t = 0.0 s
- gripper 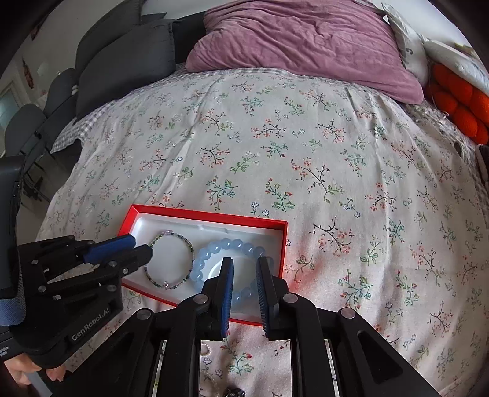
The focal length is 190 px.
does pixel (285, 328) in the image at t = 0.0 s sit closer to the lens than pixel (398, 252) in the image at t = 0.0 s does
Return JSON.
{"result": true}

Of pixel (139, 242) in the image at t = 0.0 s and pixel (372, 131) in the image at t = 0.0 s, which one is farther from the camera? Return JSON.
{"result": "pixel (372, 131) in the image at t = 0.0 s"}

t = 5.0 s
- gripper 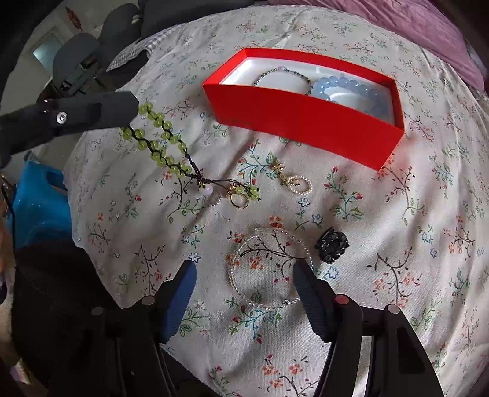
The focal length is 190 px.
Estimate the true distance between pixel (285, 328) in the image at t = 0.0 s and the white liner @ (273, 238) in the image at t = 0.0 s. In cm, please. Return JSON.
{"result_cm": 11.3}

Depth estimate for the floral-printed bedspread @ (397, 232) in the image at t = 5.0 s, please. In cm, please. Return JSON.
{"result_cm": 11.9}

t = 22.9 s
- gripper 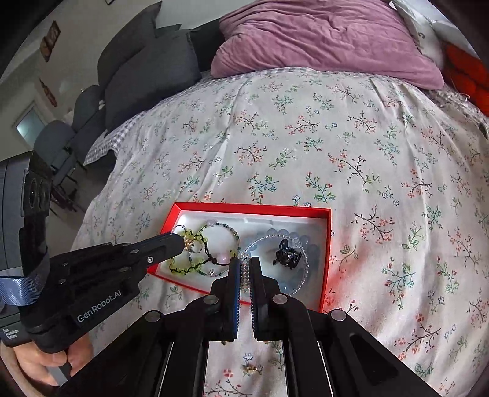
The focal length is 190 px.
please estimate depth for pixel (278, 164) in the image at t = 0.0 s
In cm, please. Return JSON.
{"result_cm": 26.9}

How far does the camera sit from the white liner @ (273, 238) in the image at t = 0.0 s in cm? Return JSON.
{"result_cm": 17.3}

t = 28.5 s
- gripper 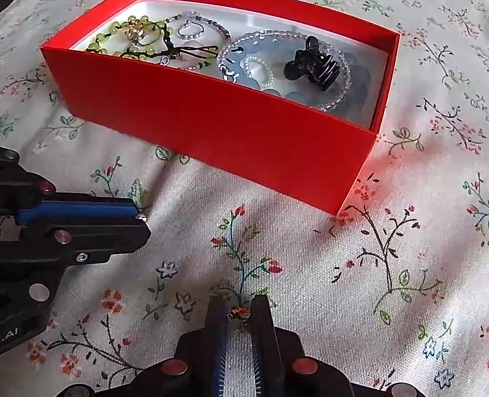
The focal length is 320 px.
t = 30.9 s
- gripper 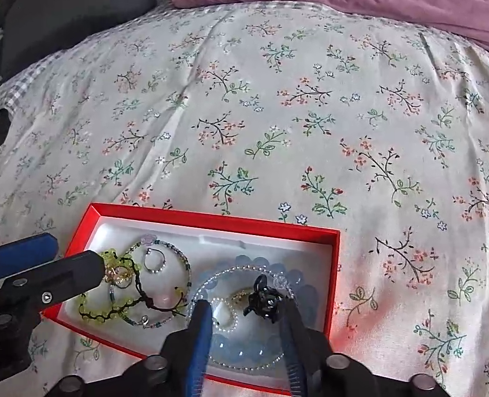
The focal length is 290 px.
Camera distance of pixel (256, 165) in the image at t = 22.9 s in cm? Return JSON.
{"result_cm": 28.8}

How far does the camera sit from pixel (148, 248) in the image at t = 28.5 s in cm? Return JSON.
{"result_cm": 14.3}

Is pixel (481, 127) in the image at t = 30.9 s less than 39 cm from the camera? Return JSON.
{"result": true}

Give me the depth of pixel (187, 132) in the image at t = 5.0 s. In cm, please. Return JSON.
{"result_cm": 20.0}

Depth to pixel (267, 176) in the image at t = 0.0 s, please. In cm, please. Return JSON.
{"result_cm": 26.2}

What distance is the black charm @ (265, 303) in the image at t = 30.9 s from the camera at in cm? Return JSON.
{"result_cm": 14.7}

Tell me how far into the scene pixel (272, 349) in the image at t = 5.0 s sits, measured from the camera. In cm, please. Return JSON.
{"result_cm": 11.0}

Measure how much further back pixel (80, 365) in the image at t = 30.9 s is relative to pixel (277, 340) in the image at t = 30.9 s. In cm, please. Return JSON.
{"result_cm": 3.5}

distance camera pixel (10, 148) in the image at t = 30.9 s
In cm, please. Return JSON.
{"result_cm": 43.3}

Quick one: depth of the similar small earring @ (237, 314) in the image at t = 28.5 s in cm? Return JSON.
{"result_cm": 12.3}

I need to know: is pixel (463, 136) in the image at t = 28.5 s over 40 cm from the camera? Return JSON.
{"result": false}

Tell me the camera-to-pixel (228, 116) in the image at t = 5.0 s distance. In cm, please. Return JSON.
{"result_cm": 17.8}

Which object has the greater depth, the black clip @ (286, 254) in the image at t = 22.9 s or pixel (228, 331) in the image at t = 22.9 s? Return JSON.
{"result": "black clip @ (286, 254) in the image at t = 22.9 s"}

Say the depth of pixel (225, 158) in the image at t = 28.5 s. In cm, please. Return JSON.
{"result_cm": 15.4}

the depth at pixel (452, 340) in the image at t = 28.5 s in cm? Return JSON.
{"result_cm": 11.3}

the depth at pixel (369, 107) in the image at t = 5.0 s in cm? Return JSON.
{"result_cm": 12.3}

